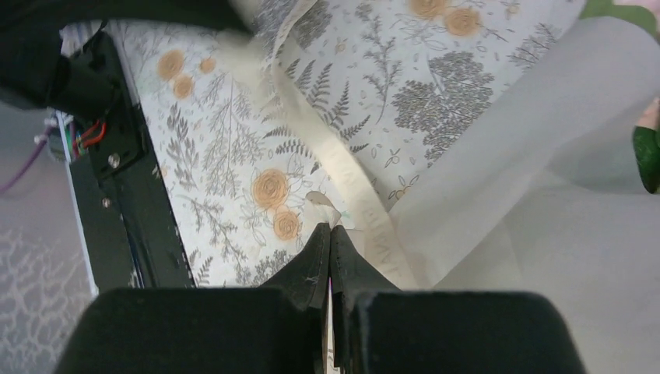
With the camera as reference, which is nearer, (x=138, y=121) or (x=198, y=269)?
(x=198, y=269)

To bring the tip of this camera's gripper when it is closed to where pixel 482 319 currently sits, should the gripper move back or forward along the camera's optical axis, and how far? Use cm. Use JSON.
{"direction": "back", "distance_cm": 11.8}

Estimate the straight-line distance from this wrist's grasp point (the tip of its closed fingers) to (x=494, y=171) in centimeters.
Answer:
11.2

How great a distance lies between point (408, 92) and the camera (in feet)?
1.020

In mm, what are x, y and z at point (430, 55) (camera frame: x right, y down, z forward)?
(90, -125, 311)

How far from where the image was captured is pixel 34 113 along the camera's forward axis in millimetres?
462

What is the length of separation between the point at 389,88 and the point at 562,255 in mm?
197

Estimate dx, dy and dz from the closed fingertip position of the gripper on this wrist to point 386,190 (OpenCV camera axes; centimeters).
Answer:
(4.8, -1.9, 15.1)

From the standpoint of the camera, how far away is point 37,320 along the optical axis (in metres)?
0.390

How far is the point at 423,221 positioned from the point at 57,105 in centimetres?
40.4

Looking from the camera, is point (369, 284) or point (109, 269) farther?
point (109, 269)

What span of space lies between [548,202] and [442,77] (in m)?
0.145

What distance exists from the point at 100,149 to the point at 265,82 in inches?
8.83

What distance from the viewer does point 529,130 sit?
0.635 ft

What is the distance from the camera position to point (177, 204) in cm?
36.4

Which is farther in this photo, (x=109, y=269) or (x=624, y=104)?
(x=109, y=269)

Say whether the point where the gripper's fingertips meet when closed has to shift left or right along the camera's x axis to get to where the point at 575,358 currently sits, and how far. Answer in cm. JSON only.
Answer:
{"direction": "right", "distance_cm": 2.3}

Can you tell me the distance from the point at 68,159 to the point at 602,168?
55.4 centimetres

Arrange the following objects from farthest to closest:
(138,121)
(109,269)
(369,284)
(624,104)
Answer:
1. (138,121)
2. (109,269)
3. (624,104)
4. (369,284)

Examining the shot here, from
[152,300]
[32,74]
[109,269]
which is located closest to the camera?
[152,300]

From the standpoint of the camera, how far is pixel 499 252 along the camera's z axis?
0.719ft

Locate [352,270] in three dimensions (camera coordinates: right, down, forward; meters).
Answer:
(0.005, 0.021, 0.090)

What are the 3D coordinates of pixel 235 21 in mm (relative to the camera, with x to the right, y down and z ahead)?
(-54, -94, 185)

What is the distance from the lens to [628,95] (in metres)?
0.175

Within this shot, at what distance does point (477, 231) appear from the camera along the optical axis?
0.201 meters

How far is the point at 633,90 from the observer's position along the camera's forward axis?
174mm
